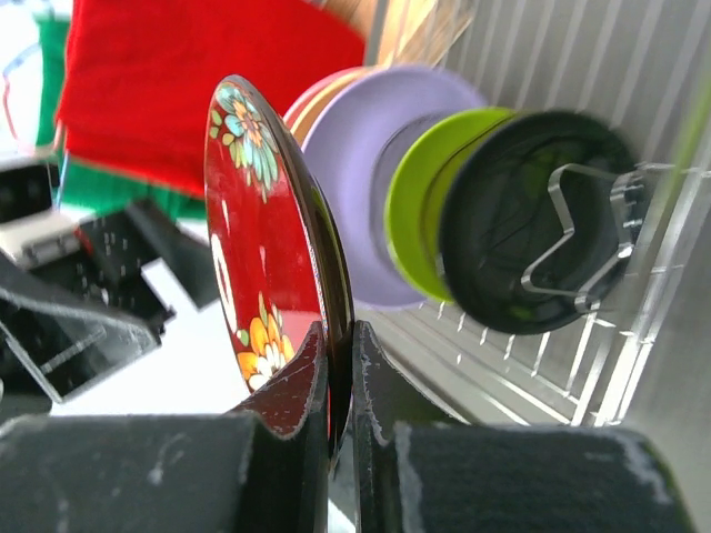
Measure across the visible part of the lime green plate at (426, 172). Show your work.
Actual size: about 12.8 cm
Edges: (408, 280), (464, 112)
Apparent size = sqrt((464 - 408)^2 + (280 - 112)^2) = 177 px
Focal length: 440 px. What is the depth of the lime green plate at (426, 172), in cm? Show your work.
Depth = focal length * actual size / apparent size = 440 * 12.8 / 177 = 31.8 cm
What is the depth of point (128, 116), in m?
0.442
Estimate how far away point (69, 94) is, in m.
0.421
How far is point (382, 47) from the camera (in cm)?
48.4
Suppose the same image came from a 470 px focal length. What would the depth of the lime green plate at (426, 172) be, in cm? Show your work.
Depth = focal length * actual size / apparent size = 470 * 12.8 / 177 = 34.0 cm
